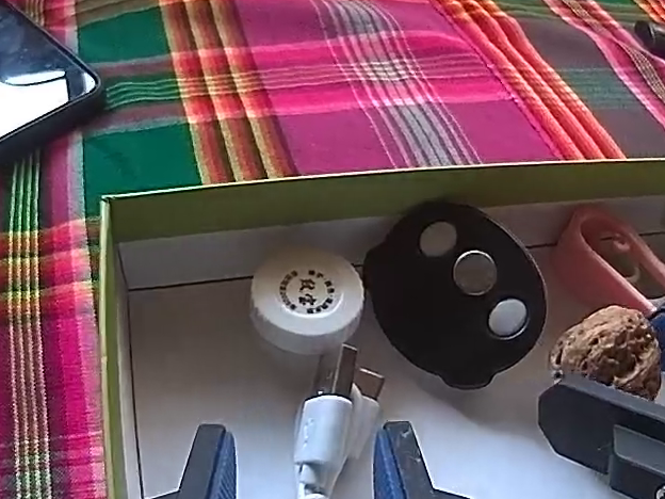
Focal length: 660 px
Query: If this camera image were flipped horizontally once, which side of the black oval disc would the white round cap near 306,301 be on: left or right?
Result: right
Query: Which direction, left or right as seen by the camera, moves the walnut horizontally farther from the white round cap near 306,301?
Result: right
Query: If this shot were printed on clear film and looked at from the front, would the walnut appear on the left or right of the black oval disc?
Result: right
